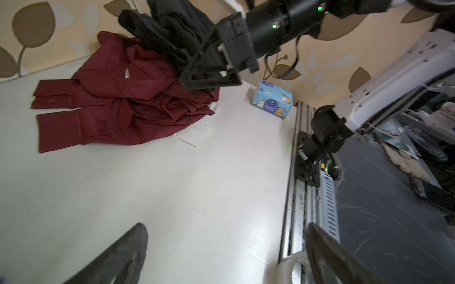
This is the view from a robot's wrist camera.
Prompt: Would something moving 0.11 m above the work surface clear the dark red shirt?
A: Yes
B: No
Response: A

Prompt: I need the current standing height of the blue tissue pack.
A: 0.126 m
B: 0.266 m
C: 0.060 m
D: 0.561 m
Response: C

